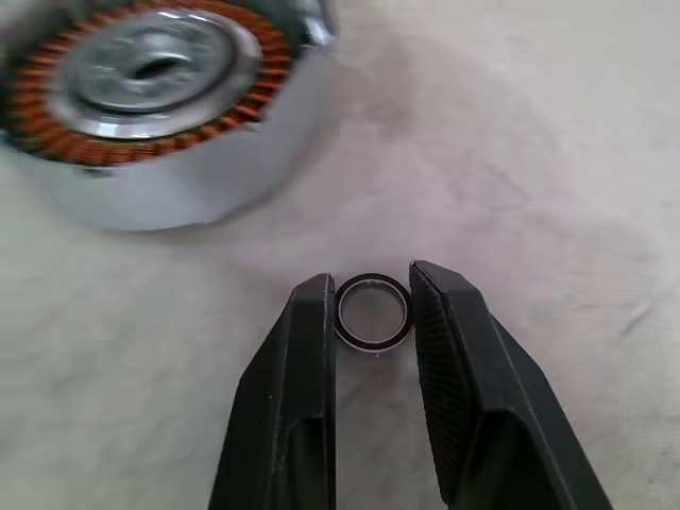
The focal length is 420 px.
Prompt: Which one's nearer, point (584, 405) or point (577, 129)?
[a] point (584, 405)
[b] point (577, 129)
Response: a

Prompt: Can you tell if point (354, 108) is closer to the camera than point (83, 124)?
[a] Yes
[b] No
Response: b

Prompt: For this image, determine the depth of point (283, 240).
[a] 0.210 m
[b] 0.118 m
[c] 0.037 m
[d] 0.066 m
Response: b

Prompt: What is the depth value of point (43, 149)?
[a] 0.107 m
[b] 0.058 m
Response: a

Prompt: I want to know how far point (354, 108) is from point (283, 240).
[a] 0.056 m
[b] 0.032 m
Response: a

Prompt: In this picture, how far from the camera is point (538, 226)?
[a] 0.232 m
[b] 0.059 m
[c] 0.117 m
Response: c

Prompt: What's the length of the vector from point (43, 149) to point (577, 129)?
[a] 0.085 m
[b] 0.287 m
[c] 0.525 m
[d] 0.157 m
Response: d

